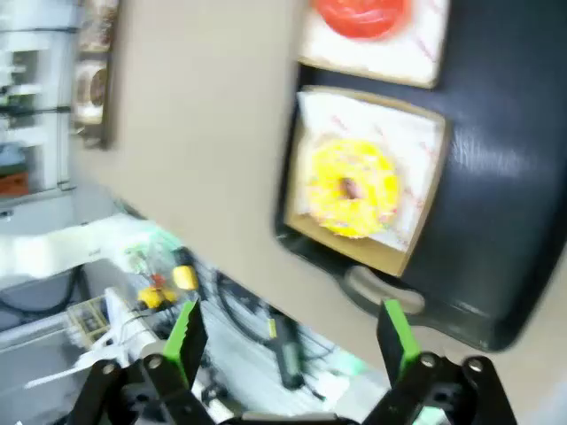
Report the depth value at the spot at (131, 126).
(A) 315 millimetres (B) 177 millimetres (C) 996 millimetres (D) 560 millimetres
D
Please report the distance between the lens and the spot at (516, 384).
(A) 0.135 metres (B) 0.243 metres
B
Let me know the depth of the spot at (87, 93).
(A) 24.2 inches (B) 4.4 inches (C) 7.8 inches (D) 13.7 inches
A
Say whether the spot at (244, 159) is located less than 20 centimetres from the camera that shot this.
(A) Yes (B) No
B
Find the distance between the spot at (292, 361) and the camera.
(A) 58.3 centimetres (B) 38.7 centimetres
A
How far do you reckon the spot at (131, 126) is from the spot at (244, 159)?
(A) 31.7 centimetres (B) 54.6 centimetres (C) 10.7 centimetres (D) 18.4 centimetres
A
